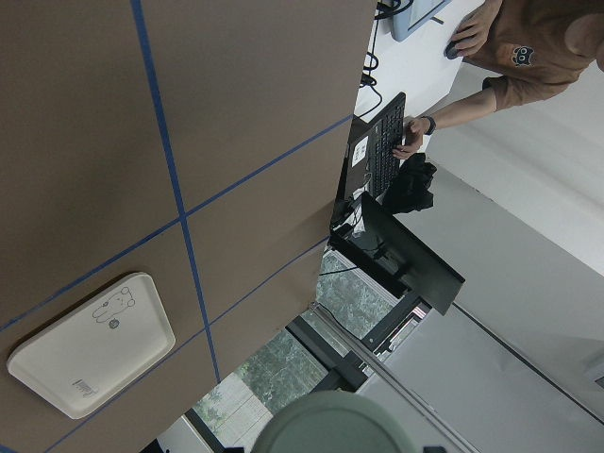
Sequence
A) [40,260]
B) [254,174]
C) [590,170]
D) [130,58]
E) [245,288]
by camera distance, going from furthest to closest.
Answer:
[590,170] → [245,288] → [254,174] → [40,260] → [130,58]

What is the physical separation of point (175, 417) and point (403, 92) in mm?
1087

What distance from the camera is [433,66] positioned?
1.23 metres

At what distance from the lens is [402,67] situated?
3.580ft

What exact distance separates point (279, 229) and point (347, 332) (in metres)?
0.61

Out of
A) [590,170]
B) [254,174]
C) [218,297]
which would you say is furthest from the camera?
[590,170]

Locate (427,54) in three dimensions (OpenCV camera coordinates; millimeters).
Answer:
(327, -455, 1144)

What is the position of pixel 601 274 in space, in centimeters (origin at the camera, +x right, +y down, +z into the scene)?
(142.3, 21.8, 207.2)

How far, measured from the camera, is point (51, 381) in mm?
686

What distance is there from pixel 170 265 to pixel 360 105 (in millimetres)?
597

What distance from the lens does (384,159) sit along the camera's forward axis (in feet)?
4.49

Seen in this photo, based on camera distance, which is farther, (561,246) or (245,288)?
(561,246)

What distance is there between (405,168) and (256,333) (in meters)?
0.78

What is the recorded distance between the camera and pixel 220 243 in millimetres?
797

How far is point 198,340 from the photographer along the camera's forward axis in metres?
0.99

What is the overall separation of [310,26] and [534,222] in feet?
6.56

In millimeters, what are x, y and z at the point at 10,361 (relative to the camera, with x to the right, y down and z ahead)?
(-387, 178, 579)

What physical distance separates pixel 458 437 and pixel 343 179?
0.83 metres

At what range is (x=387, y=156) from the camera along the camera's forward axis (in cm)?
135.9

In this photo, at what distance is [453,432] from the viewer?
1283mm

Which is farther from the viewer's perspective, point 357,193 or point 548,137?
point 548,137

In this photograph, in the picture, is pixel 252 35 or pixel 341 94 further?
pixel 341 94

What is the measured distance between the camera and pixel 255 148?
27.21 inches
